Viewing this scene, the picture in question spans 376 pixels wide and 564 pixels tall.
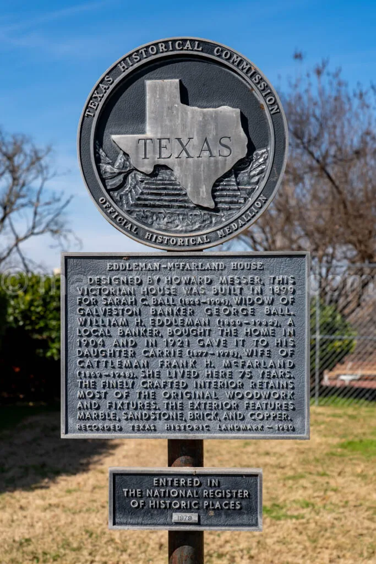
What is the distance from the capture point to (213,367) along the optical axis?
10.9ft

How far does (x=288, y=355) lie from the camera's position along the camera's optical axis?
10.9 feet

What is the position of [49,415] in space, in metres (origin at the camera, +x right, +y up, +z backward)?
(-2.35, -2.27, -9.71)

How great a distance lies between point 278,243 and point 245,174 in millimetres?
12839

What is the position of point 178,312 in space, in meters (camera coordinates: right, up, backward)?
(-0.05, -0.18, -3.35)

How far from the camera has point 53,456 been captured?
742 centimetres

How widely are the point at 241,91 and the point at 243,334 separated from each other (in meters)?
1.42

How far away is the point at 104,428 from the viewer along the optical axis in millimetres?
3334

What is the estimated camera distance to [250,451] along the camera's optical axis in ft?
25.2

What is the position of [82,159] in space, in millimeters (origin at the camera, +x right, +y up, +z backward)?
(-628, 728, -3398)

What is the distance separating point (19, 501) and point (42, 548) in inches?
46.7

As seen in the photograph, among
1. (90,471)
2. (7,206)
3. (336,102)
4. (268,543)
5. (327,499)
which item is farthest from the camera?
(7,206)

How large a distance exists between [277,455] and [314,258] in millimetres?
8723

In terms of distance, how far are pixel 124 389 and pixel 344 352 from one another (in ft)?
29.4

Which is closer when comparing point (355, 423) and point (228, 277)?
point (228, 277)

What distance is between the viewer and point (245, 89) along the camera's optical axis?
3352mm

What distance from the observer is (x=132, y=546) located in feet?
15.7

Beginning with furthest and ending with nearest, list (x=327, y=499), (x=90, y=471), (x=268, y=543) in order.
1. (x=90, y=471)
2. (x=327, y=499)
3. (x=268, y=543)

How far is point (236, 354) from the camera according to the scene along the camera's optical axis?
3312mm

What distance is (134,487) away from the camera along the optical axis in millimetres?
3355

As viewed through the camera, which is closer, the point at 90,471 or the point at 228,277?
the point at 228,277

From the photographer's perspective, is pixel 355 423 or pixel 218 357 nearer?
pixel 218 357

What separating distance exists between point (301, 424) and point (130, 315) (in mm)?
1178
